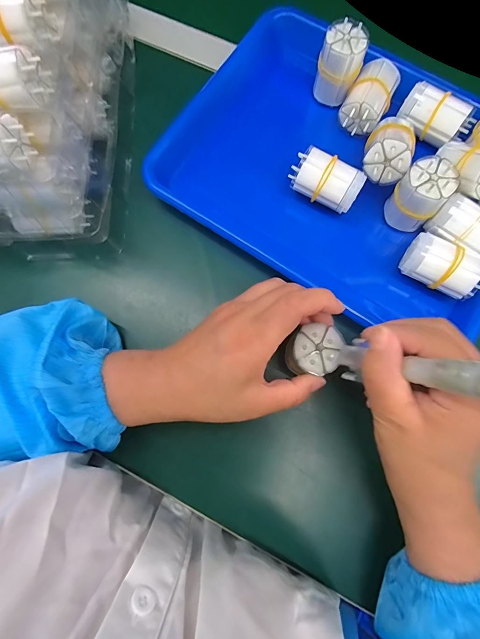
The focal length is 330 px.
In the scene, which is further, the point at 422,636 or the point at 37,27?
the point at 37,27

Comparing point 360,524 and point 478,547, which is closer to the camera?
point 478,547

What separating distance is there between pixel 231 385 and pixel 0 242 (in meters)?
0.26

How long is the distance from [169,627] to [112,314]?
0.778ft

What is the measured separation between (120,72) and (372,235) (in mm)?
317

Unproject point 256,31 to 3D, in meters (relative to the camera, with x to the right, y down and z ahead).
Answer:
(0.017, -0.293, 0.341)

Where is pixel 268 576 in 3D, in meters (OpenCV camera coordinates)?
(0.018, 0.161, 0.209)

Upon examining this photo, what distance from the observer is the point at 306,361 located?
25.0 centimetres

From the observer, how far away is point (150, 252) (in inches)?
12.96

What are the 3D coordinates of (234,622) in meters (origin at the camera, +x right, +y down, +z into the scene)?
(-0.003, 0.157, 0.174)

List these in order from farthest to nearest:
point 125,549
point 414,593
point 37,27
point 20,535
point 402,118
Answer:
point 402,118 → point 37,27 → point 414,593 → point 125,549 → point 20,535

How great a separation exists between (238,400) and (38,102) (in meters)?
0.27

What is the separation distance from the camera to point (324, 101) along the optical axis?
34.5cm

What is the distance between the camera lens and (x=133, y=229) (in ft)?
1.10

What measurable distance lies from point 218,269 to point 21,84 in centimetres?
20.2

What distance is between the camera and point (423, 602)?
0.681 ft

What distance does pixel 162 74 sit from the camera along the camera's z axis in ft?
1.27

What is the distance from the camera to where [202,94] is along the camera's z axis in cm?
33.1

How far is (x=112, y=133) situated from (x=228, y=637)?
382 mm

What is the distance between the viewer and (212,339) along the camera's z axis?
0.23 m

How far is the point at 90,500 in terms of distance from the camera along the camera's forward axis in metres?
0.20

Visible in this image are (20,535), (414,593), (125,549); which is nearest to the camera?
(20,535)

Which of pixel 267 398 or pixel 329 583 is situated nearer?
pixel 267 398
